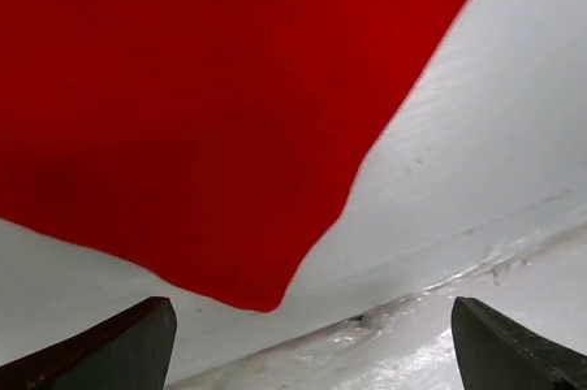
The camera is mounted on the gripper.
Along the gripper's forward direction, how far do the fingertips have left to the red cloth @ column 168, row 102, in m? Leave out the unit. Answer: 0.03
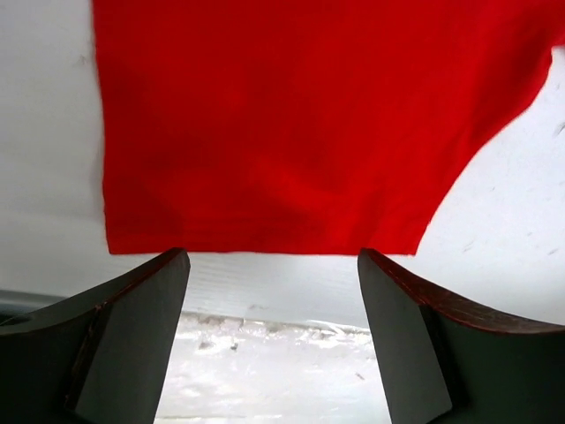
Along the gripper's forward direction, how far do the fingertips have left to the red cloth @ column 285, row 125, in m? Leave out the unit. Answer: 0.03
